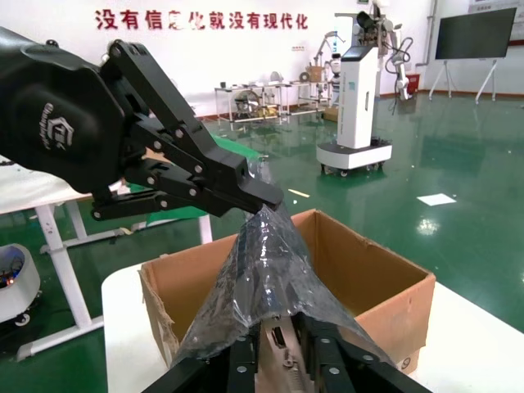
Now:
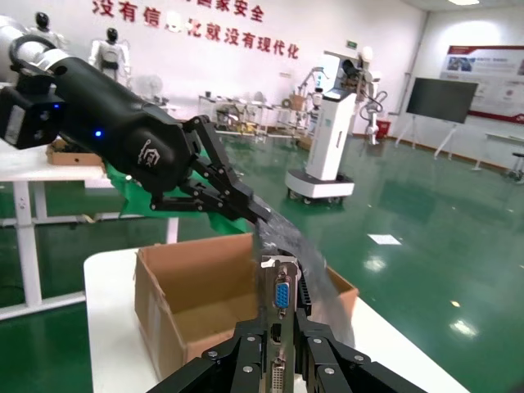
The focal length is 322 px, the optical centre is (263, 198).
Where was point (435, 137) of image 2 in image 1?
[473, 79]
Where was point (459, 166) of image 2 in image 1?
[506, 105]
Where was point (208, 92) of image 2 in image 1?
[223, 83]
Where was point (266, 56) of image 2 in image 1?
[275, 32]
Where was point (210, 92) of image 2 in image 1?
[225, 82]
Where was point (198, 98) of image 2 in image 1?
[214, 91]
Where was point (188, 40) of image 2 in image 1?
[194, 34]
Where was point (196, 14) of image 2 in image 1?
[197, 6]
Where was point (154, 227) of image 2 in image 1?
[190, 228]
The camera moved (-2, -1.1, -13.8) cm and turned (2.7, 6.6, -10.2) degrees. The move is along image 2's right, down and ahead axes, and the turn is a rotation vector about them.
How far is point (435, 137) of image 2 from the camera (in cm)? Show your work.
Match in image 1: (473, 79)
Lens distortion: small
Corrected for the turn = (473, 79) rotated by (-2.7, -6.6, 10.2) degrees = (436, 136)
Shift in x = 436 - 435 = 1 px, too small to triangulate
Estimated depth: about 656.1 cm
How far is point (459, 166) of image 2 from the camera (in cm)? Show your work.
Match in image 1: (506, 105)
Lens distortion: small
Corrected for the turn = (506, 105) rotated by (-2.7, -6.6, 10.2) degrees = (460, 165)
Shift in x = 460 - 459 = 1 px, too small to triangulate
Estimated depth: about 630.7 cm
